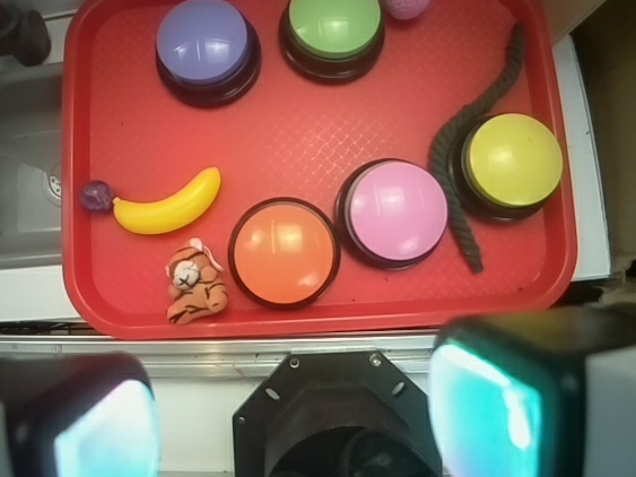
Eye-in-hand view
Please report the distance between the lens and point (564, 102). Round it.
Somewhere near 31 centimeters.
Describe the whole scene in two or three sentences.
A red tray holds several round, coloured buttons with black bases, along with a toy banana, a small tiger figure, a dark rope and a couple of small balls. The tray sits on a white surface, with part of a grey sink at the left. Parts of the gripper show along the bottom edge of the photo.
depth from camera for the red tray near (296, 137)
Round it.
I'd estimate 30 centimeters.
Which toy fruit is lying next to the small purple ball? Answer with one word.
Banana
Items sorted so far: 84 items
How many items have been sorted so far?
84 items
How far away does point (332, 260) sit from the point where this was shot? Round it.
Approximately 27 centimeters.
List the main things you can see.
Tray, round buttons, toy fruit, tiger figure, rope, small balls
